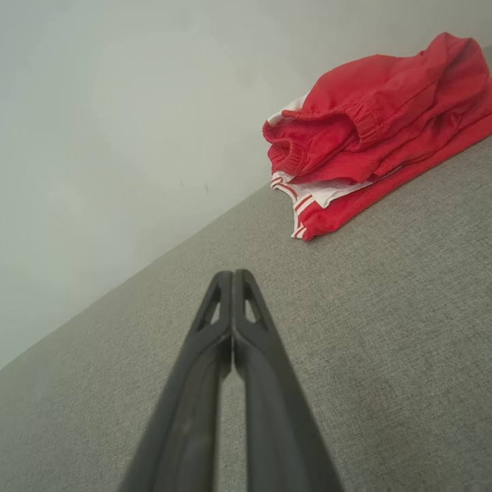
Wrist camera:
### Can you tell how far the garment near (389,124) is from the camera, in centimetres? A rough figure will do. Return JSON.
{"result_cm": 24}

